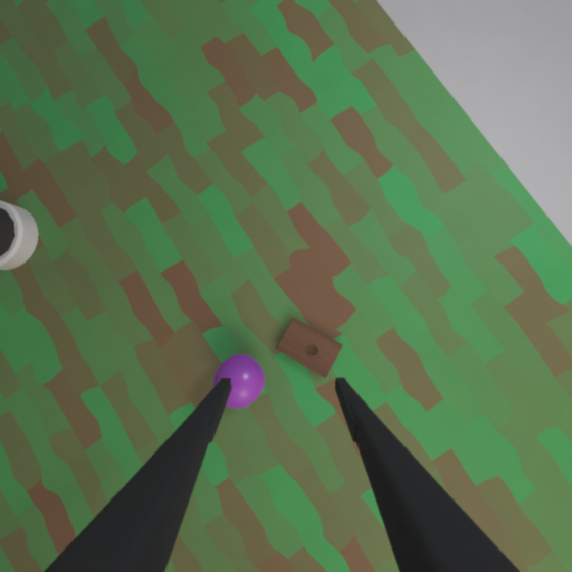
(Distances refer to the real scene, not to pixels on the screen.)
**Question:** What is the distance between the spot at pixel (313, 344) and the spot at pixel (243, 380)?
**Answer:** 9.2 cm

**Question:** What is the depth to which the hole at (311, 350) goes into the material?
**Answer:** 0.4 cm

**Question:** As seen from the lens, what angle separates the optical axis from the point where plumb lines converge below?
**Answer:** 4 deg

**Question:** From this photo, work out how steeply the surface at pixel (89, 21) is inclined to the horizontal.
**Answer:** 0 deg

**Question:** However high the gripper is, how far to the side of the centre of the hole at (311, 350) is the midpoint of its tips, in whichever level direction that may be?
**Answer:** 2.7 cm

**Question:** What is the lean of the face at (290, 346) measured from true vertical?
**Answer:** 90 deg

